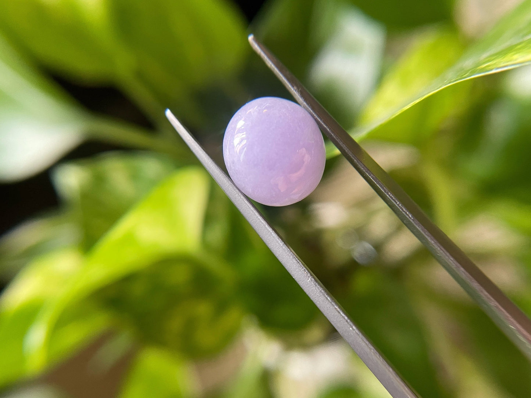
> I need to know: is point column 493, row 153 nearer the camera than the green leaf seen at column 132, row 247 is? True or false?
False
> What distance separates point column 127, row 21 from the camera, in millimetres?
Approximately 175 millimetres
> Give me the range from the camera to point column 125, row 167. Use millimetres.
Approximately 181 millimetres
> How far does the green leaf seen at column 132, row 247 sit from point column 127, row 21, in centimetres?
Approximately 8.4 centimetres
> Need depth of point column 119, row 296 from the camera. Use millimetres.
Approximately 158 millimetres
